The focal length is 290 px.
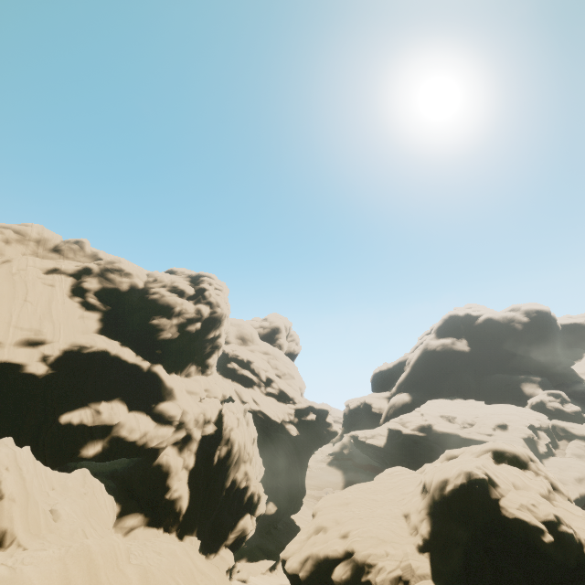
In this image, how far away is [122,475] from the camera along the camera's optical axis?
27141 mm

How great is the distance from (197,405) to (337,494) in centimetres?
1839

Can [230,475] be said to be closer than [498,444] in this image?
No

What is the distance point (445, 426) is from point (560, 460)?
16.7 m

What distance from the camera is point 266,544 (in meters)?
41.1

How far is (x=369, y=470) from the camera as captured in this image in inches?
3125

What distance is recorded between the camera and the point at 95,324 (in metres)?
33.8

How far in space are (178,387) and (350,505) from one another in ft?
72.5

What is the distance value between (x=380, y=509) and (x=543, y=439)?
4441cm

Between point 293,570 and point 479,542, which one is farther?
point 293,570

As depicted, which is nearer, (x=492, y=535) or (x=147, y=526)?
(x=492, y=535)

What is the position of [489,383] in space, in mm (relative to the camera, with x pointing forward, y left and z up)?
(79812, -53749, -24817)

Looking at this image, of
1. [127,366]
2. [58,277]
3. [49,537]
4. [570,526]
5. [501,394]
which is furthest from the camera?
[501,394]

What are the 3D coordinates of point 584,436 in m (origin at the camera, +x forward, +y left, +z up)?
(52.44, -52.36, -25.81)

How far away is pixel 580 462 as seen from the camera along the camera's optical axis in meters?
46.7

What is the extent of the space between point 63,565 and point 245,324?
2872 inches

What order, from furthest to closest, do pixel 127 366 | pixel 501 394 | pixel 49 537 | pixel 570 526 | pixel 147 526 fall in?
pixel 501 394, pixel 127 366, pixel 147 526, pixel 570 526, pixel 49 537

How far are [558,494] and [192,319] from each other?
1548 inches

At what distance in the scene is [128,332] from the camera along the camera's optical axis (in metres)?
34.7

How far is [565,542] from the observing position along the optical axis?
690 inches

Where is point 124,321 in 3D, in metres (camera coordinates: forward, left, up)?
(36.16, 20.73, -3.56)

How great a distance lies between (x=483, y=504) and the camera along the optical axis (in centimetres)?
1906

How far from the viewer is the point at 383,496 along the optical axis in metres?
30.5
